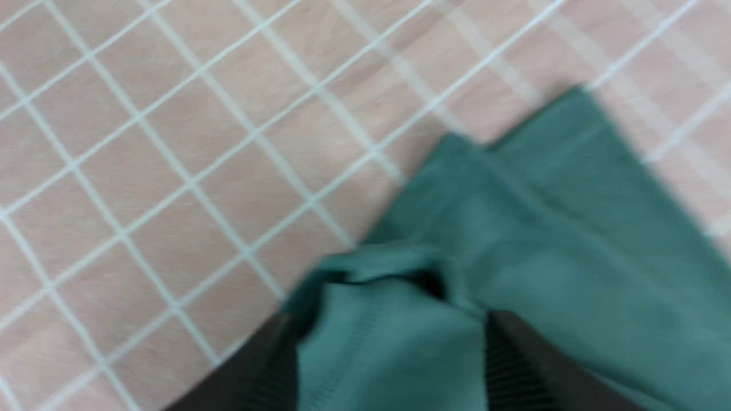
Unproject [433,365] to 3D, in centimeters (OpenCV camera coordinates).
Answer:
(2.4, 6.3, 21.7)

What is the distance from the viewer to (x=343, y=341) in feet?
0.690

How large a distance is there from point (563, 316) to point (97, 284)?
8.41 inches

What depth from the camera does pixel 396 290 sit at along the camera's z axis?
21.9cm

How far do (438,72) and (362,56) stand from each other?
0.131 feet

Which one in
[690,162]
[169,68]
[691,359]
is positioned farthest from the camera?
[169,68]

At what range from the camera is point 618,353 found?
21.9 cm

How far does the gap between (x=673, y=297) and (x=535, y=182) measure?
7.5 cm

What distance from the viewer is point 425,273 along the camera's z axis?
0.742 feet

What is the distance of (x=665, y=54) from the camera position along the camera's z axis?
258mm

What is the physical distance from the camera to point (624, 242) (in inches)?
9.05

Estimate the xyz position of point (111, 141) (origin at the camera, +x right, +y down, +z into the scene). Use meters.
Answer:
(-0.136, -0.038, 0.268)

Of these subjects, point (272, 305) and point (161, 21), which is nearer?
point (272, 305)

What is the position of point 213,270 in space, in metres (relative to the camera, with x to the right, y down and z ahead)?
(-0.077, 0.026, 0.244)

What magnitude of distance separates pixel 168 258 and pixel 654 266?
22.1 cm

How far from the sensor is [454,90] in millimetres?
260

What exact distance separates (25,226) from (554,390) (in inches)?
10.62

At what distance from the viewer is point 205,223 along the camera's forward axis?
25.1cm

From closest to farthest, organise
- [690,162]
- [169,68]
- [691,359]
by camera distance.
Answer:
[691,359] < [690,162] < [169,68]

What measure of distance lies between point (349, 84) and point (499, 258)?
0.116 meters

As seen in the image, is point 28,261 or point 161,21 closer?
point 28,261

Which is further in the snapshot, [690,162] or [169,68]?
[169,68]

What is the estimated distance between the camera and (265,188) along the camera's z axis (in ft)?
0.831
